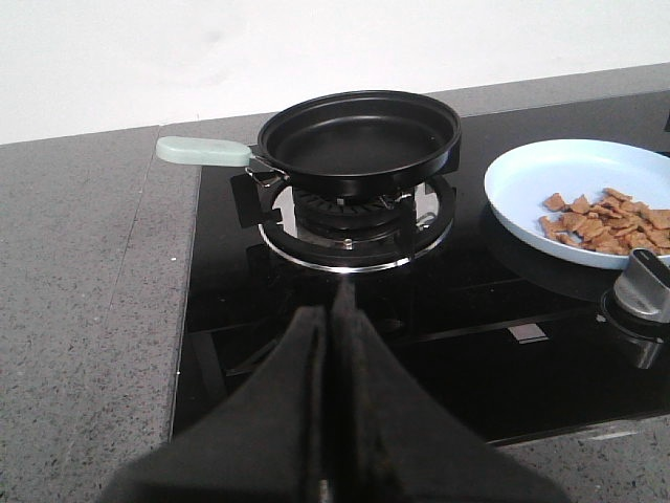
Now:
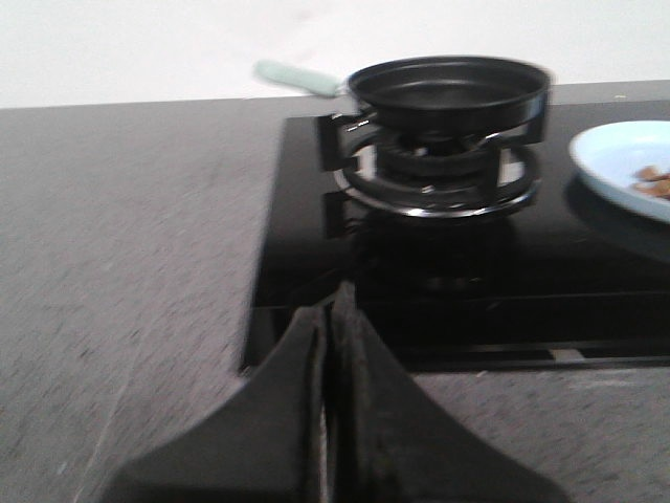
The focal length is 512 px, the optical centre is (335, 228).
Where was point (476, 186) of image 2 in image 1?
[395, 235]
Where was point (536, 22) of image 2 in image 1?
[447, 29]
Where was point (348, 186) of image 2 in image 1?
[269, 242]
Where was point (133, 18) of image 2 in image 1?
[25, 53]
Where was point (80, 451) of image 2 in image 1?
out of view
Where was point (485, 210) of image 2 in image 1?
[404, 260]
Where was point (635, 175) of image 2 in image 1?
[543, 205]
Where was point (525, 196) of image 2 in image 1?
[440, 238]
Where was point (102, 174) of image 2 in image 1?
[8, 242]
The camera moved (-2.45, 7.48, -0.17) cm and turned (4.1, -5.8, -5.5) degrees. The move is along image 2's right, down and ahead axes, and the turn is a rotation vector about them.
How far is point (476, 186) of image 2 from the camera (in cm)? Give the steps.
Same point in image 1: (395, 235)
Lens distortion: small
With the camera's turn undone = (395, 235) rotated by (-4.1, 5.8, 5.5) degrees = (446, 281)
Shift in y = 281 − 186 = 95 px
Pixels from centre = 281 − 228 = 53 px
Depth = (focal length × move down − pixels from centre × move ahead) ÷ shift = (512 × 7.48 − 53 × (-0.17)) ÷ 95 = (3829.76 − (-9.01)) ÷ 95 = 3838.77 ÷ 95 = 40.4 cm
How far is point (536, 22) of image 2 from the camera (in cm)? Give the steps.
Same point in image 1: (447, 29)
Lens distortion: small
With the camera's turn undone = (447, 29) rotated by (-4.1, 5.8, 5.5) degrees = (516, 79)
Shift in y = 79 − 22 = 57 px
Pixels from centre = 79 − 228 = -149 px
Depth = (focal length × move down − pixels from centre × move ahead) ÷ shift = (512 × 7.48 − (-149) × (-0.17)) ÷ 57 = (3829.76 − 25.33) ÷ 57 = 3804.43 ÷ 57 = 66.7 cm
